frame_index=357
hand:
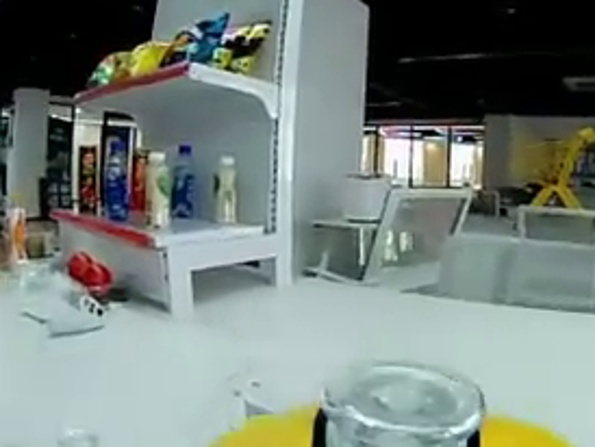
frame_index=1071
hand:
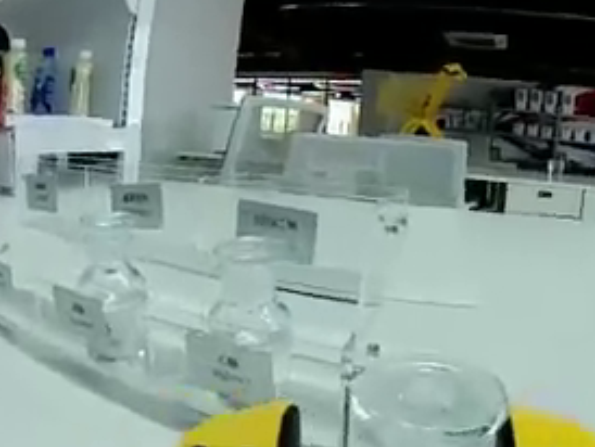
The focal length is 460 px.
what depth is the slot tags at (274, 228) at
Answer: 0.8 ft
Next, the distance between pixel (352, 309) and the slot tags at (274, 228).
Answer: 0.2 ft
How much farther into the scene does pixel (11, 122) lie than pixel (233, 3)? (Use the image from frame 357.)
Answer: 20.0 ft
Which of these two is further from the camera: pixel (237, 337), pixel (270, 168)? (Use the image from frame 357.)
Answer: pixel (270, 168)
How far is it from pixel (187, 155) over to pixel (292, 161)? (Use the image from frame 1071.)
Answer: 6.3 ft
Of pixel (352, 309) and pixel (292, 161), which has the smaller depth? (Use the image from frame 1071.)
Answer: pixel (352, 309)
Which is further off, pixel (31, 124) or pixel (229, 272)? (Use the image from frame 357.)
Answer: pixel (31, 124)
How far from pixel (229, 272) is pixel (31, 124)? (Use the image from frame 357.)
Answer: 27.2 ft
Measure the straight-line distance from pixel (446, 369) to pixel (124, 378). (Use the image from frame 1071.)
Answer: 0.7 ft
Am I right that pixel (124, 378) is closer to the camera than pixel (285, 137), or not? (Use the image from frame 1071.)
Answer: yes
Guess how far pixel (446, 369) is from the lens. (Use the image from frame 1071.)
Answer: 0.4 ft
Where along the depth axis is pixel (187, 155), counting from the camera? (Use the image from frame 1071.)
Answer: 9.7 ft
